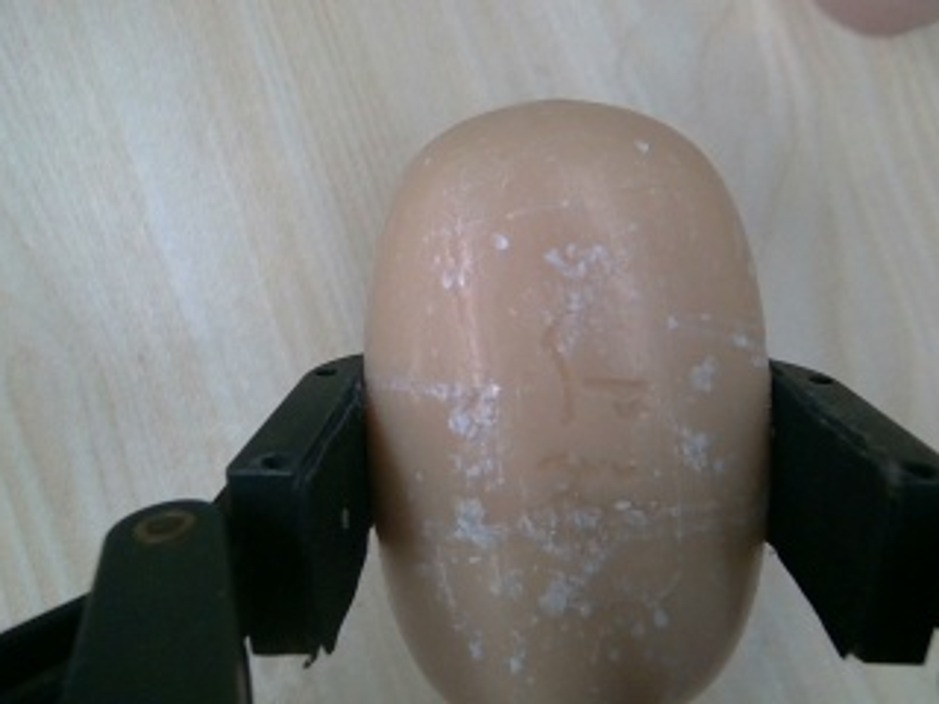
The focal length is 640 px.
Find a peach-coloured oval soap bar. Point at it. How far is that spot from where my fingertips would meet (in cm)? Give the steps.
Where the fingertips would meet: at (551, 388), depth ≈ 11.2 cm
Peach-coloured oval soap bar: at (567, 365), depth ≈ 6.9 cm
Forward = object depth - fingertip depth = 6.9 - 11.2 = -4.3 cm
Right of the fingertips ≈ -0.2 cm
Down from the fingertips ≈ -0.5 cm
Distance = sqrt(forward^2 + right^2 + down^2) = sqrt((-4.3)^2 + (-0.2)^2 + (-0.5)^2) = 4.3 cm
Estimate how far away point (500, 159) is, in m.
0.073
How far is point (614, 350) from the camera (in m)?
0.069
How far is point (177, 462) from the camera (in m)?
0.140
